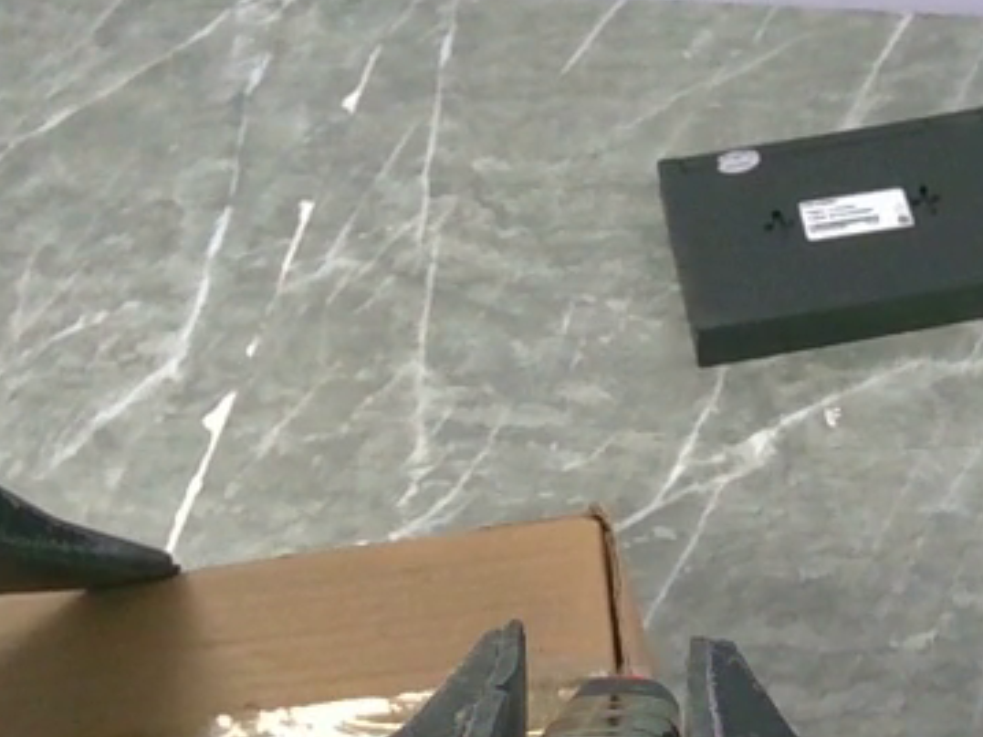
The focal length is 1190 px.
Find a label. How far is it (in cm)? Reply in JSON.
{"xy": [872, 212], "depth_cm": 51.1}
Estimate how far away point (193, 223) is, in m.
0.570
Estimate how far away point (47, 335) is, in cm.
54.2
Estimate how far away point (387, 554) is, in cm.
26.1
